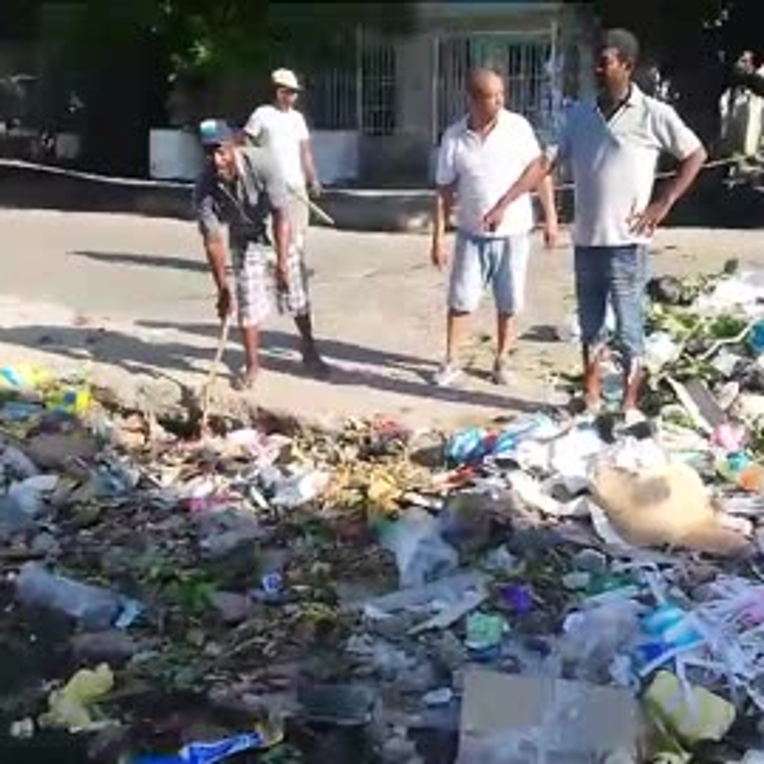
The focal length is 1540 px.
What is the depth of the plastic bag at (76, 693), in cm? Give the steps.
Opposite edges: (41, 723), (109, 666)
True span ≈ 23.8 cm
Apparent span = √((109 − 41)² + (723 − 666)²) = 89 px
Distance from the camera = focal length × true span ÷ apparent span = 1540 × 23.8 ÷ 89 = 411.8 cm
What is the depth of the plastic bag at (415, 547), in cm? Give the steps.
Opposite edges: (404, 509), (432, 581)
True span ≈ 25.2 cm
Apparent span = √((432 − 404)² + (581 − 509)²) = 77 px
Distance from the camera = focal length × true span ÷ apparent span = 1540 × 25.2 ÷ 77 = 504.0 cm
